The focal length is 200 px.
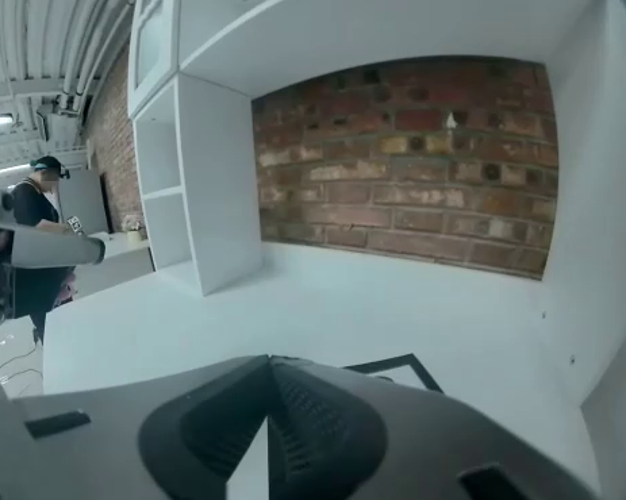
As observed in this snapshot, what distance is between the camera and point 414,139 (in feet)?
1.438

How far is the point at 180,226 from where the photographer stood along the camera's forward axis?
23.35 inches

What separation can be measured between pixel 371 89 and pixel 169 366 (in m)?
0.700

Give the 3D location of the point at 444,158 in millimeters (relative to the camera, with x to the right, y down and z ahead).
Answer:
(305, -203, 424)

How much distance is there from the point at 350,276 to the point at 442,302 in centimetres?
21.0

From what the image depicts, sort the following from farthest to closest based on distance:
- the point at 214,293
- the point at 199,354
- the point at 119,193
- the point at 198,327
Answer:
1. the point at 119,193
2. the point at 214,293
3. the point at 198,327
4. the point at 199,354

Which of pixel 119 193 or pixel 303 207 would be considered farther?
pixel 119 193

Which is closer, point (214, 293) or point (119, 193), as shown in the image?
point (214, 293)

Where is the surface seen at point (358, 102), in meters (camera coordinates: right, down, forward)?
(0.130, -0.368, 0.458)

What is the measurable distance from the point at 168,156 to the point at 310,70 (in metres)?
0.491

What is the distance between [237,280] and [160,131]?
1.760 feet

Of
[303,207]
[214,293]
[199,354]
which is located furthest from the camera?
[303,207]

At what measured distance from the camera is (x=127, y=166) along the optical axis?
1.127 meters

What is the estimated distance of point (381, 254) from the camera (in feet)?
1.785

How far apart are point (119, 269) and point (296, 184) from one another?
1080 mm

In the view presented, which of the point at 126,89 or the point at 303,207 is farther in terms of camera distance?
the point at 126,89

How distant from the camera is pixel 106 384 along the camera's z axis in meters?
0.156

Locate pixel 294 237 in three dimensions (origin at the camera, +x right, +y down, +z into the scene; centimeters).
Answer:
(-5.9, -4.1, 64.4)

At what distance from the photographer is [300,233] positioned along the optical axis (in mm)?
631

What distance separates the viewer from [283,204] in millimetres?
631

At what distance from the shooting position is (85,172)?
4.305 ft

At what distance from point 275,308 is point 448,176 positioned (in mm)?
480

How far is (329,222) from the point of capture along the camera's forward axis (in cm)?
58.3
